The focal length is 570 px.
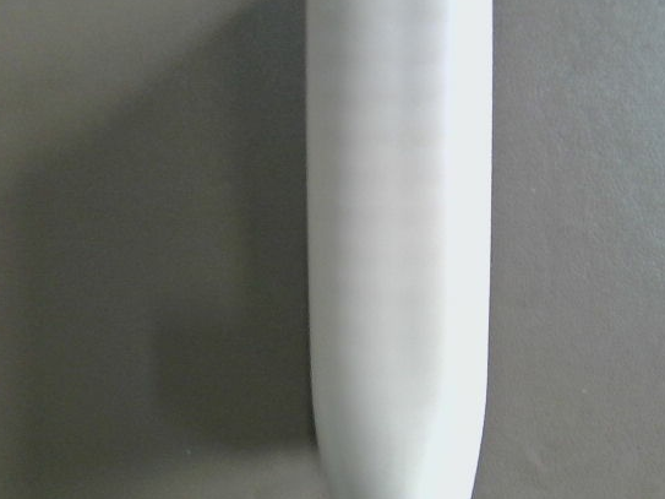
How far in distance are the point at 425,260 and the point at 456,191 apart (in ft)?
0.051

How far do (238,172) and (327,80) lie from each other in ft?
0.236

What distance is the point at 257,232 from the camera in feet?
0.602

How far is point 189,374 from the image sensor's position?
187 mm

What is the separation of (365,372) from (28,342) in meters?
0.132

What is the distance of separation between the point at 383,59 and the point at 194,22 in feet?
0.309

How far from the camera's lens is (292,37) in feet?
0.590

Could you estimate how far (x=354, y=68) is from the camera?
0.376ft

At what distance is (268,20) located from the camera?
0.590ft

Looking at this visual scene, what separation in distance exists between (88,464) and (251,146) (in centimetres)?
11.8

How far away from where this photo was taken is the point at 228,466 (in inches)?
7.37

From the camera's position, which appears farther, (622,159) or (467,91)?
(622,159)

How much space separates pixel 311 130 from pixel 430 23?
0.106ft

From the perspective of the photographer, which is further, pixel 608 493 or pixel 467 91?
pixel 608 493

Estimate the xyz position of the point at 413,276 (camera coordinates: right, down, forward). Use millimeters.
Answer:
(16, 5, 110)

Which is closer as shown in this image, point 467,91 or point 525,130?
point 467,91

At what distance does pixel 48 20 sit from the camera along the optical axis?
0.602 feet

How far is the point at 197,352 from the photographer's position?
186 millimetres

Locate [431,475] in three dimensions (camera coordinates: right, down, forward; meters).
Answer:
(0.019, 0.044, 0.111)

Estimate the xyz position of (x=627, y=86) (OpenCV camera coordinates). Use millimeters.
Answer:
(92, -51, 175)

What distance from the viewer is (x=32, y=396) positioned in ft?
0.622
